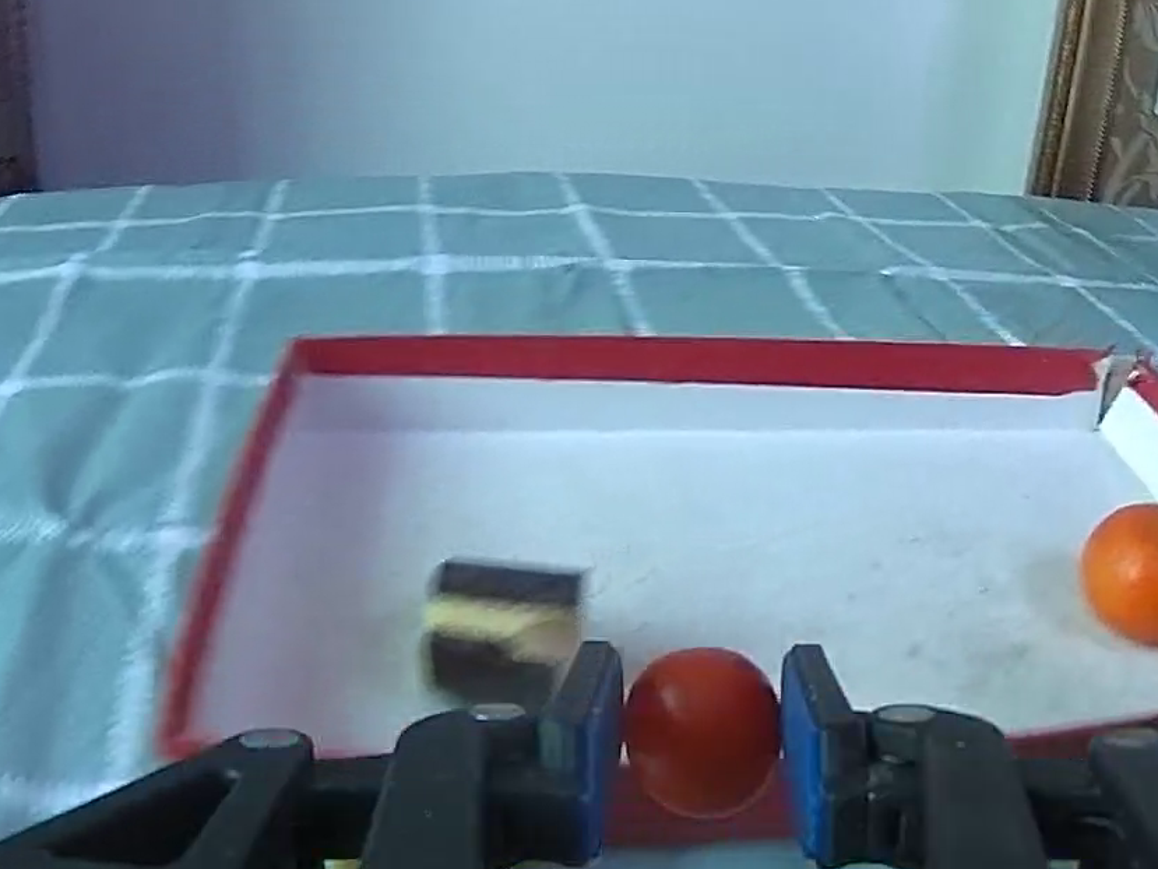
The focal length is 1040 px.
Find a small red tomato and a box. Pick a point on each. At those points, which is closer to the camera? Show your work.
Small red tomato: pixel (701, 729), depth ~ 13.3 cm
Box: pixel (887, 503), depth ~ 34.2 cm
Depths: 13.3 < 34.2
Closer to the camera: small red tomato
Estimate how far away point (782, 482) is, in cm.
34.6
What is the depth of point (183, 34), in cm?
105.5
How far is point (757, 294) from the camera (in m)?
0.51
